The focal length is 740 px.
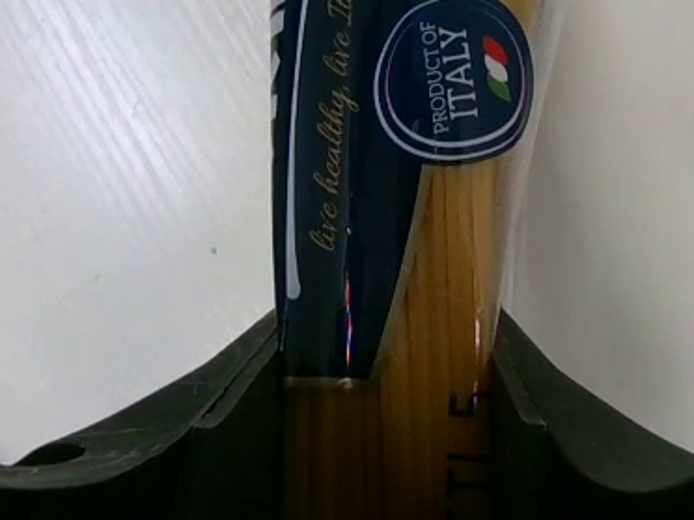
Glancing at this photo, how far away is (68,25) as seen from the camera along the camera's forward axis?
24.7cm

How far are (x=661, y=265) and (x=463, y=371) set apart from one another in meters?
0.15

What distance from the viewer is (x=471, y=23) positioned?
11.3 cm

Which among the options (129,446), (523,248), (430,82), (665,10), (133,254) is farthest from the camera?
(133,254)

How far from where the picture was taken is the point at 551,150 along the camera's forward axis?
0.766ft

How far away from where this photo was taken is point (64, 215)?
0.878 feet

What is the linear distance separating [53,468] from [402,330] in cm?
5.8

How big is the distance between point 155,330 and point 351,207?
177mm

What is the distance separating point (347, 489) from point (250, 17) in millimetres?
169

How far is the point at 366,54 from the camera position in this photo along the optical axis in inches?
4.49

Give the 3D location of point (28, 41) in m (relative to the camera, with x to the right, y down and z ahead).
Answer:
(-0.105, -0.073, 0.250)

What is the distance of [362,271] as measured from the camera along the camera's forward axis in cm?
11.6

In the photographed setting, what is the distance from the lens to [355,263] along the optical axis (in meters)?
0.12

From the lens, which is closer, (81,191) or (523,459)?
(523,459)

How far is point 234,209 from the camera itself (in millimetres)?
257

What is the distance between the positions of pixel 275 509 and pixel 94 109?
178mm

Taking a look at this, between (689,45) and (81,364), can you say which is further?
(81,364)

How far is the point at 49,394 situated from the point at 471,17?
23.8cm

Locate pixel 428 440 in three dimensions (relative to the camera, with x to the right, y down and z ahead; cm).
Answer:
(1.3, 2.8, 11.4)

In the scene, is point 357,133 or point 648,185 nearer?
point 357,133

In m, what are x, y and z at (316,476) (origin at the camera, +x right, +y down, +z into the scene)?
(-0.005, 0.034, 0.118)

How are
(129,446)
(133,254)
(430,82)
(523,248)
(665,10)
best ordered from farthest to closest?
(133,254)
(523,248)
(665,10)
(430,82)
(129,446)

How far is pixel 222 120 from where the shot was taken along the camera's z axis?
0.814 feet
